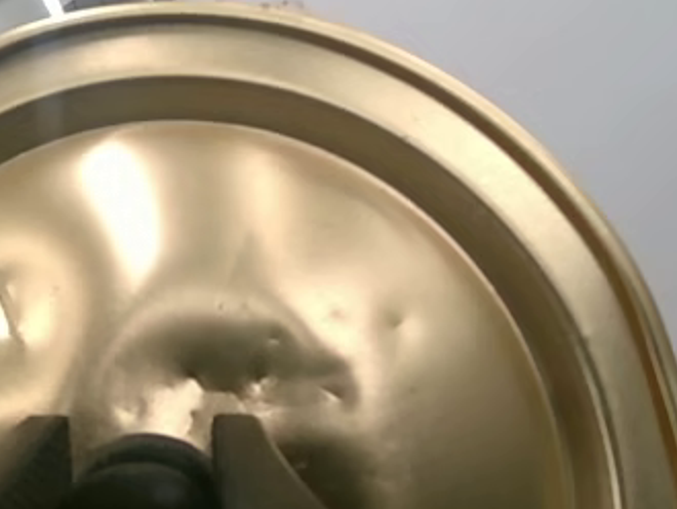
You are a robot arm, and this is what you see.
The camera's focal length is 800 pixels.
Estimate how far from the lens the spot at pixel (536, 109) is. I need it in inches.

18.0

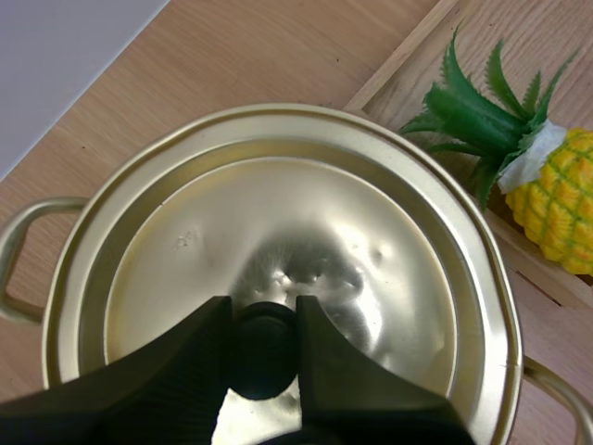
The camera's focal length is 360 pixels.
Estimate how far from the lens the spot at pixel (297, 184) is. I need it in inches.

5.5

